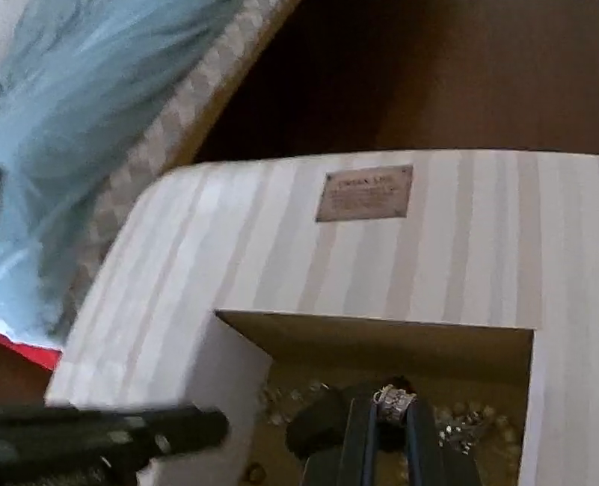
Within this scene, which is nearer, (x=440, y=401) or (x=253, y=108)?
(x=440, y=401)

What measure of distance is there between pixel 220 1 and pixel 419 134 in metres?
0.55

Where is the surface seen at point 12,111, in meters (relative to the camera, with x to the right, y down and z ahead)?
(-0.407, -0.189, 0.535)

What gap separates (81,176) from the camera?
0.51 m

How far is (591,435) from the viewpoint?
0.610 feet

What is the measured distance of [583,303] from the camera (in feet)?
0.75

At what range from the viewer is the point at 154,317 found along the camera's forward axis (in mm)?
389

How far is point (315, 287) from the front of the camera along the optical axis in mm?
325

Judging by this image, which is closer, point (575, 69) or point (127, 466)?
point (127, 466)

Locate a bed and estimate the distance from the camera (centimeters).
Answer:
(131,34), 60.5 centimeters

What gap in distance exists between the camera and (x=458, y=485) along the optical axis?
0.08m

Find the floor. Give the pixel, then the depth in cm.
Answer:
(468, 34), 120.4 cm

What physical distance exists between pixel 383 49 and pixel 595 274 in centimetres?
125.6

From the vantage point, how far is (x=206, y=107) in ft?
2.29

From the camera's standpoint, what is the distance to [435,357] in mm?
218

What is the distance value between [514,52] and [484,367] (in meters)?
1.14

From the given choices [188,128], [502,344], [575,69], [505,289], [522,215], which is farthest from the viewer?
[575,69]

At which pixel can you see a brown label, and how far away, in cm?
(365,194), 35.3 cm

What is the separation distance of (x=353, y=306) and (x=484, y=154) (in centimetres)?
15.2

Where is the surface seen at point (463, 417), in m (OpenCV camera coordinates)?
(0.085, 0.092, 0.220)
